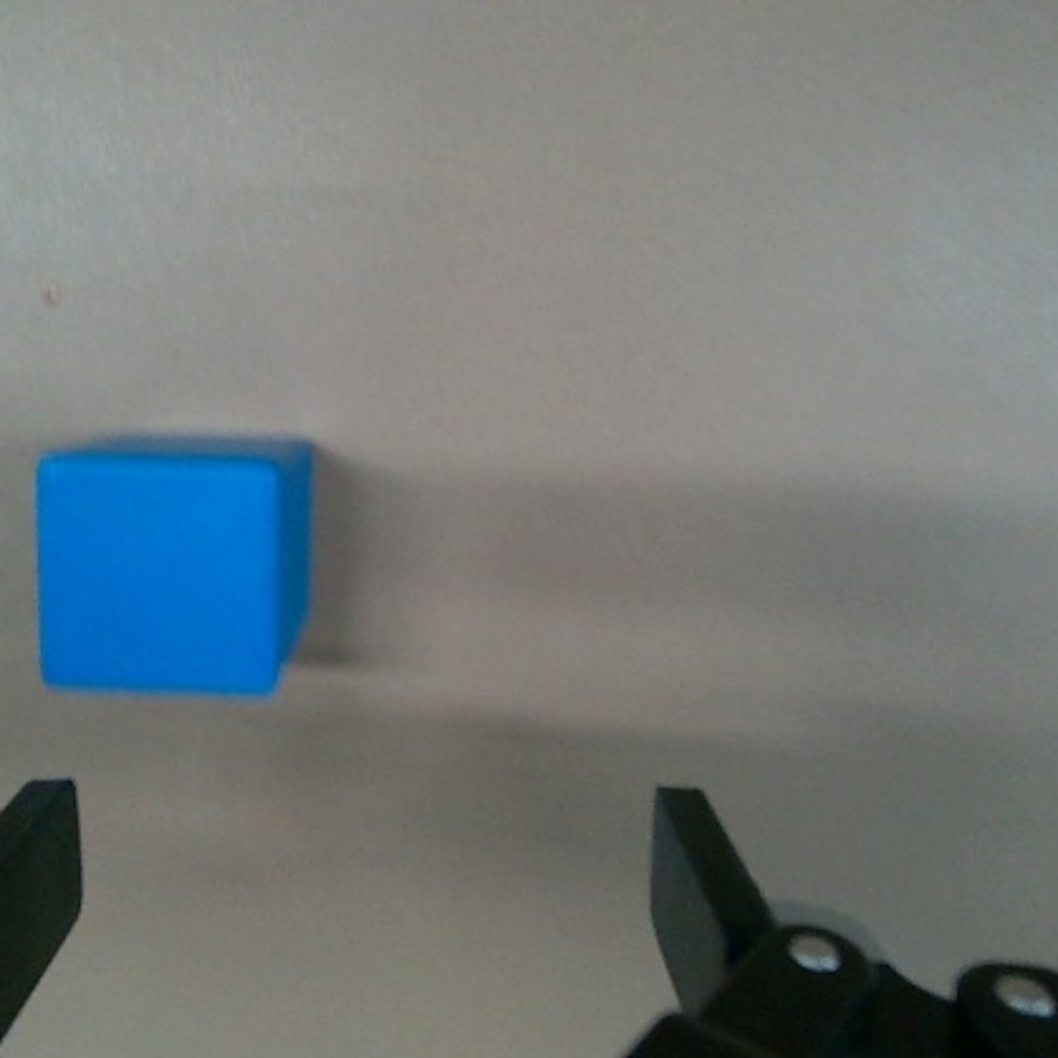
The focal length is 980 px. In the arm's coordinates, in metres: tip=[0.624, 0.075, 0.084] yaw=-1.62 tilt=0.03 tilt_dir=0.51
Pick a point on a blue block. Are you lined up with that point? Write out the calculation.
Blue block: pixel (175, 566)
Going straight down, the gripper lands at: (401, 651)
Gap right in the image ≈ -0.044 m
Gap up in the image ≈ 0.034 m
Image right, in the arm's axes = (cos(yaw), sin(yaw)) = (cos(-1.62), sin(-1.62)) = (-0.049, -0.999)
Image up, in the arm's axes = (-sin(yaw), cos(yaw)) = (0.999, -0.049)
Move = gap right × image right + gap up × image up = -0.044 × (-0.049, -0.999) + 0.034 × (0.999, -0.049) = (0.036, 0.042) m
Goal = tip + move = (0.624, 0.075) + (0.036, 0.042) = (0.660, 0.117) m
Length of the move = √(0.036² + 0.042²) = 0.055 m
Lined up (within 0.02 m)? 0.055 ≥ 0.02, so no
